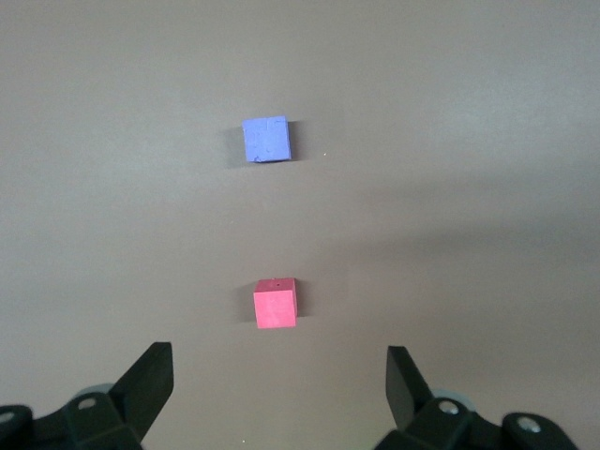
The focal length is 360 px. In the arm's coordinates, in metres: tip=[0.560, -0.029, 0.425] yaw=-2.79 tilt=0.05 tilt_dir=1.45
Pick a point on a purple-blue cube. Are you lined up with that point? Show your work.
Purple-blue cube: pixel (267, 140)
Where the gripper would land: (302, 233)
Offset right in the picture ≈ -0.044 m
Offset up in the picture ≈ 0.142 m
Picture right, in the arm's axes = (cos(yaw), sin(yaw)) = (cos(-2.79), sin(-2.79)) = (-0.939, -0.344)
Picture up, in the arm's axes = (-sin(yaw), cos(yaw)) = (0.344, -0.939)
Move = offset right * picture right + offset up * picture up = -0.044 * (-0.939, -0.344) + 0.142 * (0.344, -0.939) = (0.090, -0.118) m
New position = tip + move = (0.560, -0.029) + (0.090, -0.118) = (0.650, -0.147) m
Distance to move = sqrt(0.090^2 + (-0.118)^2) = 0.148 m
Lined up (within 0.02 m)? 0.148 >= 0.02, so no
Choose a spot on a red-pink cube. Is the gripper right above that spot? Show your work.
Red-pink cube: pixel (277, 304)
Where the gripper would land: (302, 233)
Offset right in the picture ≈ -0.039 m
Offset up in the picture ≈ -0.101 m
Picture right, in the arm's axes = (cos(yaw), sin(yaw)) = (cos(-2.79), sin(-2.79)) = (-0.939, -0.344)
Picture up, in the arm's axes = (-sin(yaw), cos(yaw)) = (0.344, -0.939)
Move = offset right * picture right + offset up * picture up = -0.039 * (-0.939, -0.344) + (-0.101) * (0.344, -0.939) = (0.002, 0.108) m
New position = tip + move = (0.560, -0.029) + (0.002, 0.108) = (0.562, 0.079) m
Distance to move = sqrt(0.002^2 + 0.108^2) = 0.108 m
Lined up (within 0.02 m)? 0.108 >= 0.02, so no
